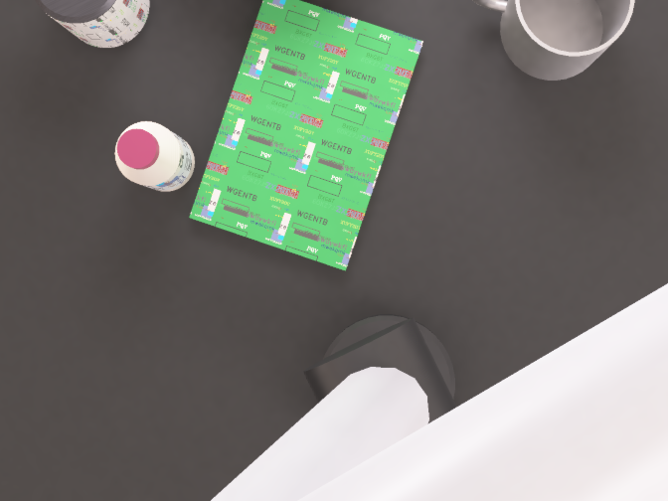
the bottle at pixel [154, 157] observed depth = 89.1 cm
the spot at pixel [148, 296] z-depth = 100.8 cm
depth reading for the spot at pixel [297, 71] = 99.2 cm
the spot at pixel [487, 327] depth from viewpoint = 99.6 cm
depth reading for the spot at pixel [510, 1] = 92.1 cm
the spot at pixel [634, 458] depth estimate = 38.2 cm
